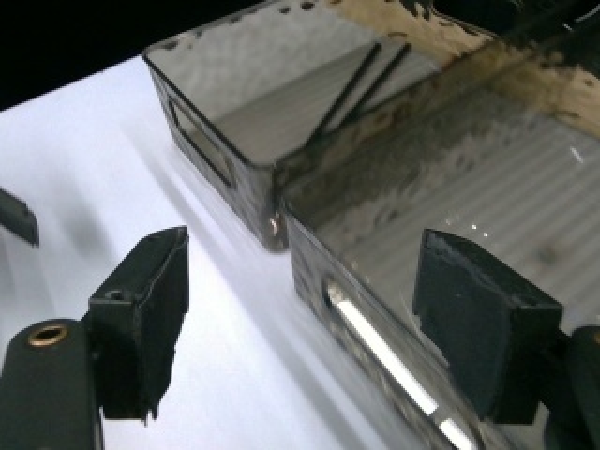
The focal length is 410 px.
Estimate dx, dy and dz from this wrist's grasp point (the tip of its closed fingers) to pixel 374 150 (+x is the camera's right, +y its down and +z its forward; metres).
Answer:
(0.038, -0.044, 0.095)

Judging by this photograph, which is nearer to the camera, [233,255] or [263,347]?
[263,347]

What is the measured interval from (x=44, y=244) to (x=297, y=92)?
239mm

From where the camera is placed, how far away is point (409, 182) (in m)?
0.25

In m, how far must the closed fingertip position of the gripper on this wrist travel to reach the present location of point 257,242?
0.15

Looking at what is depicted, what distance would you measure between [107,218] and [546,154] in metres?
0.31

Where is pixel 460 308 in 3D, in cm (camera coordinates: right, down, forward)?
(3.2, 1.7, 8.6)

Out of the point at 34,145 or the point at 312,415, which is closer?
the point at 312,415

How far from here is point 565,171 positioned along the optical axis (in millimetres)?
288

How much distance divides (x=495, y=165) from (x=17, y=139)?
0.40 m

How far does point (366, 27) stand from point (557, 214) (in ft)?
0.80

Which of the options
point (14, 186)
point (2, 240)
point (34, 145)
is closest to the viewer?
point (2, 240)

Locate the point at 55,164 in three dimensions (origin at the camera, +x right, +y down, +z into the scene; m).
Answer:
(-0.209, -0.052, 0.329)

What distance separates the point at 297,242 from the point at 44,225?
212mm

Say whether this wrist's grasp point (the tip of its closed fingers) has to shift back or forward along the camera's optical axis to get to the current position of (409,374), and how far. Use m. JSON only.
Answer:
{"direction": "forward", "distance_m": 0.051}

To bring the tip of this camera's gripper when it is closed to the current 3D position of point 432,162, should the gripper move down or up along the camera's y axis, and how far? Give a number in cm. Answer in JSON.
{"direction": "up", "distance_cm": 4.5}

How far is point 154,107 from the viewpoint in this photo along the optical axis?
0.37 metres

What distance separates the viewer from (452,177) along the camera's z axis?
0.29 m

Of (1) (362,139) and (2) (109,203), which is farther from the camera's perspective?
(2) (109,203)

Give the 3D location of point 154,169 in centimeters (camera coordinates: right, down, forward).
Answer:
(-11.6, -4.4, 31.5)

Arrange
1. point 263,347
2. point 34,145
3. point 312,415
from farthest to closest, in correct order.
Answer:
point 34,145 > point 263,347 > point 312,415

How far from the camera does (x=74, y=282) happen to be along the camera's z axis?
25.3cm

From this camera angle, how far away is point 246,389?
0.21m

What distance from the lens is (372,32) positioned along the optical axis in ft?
1.32

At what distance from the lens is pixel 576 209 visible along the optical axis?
268mm

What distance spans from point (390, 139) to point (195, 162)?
15.4cm

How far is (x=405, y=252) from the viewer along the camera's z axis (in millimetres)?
254
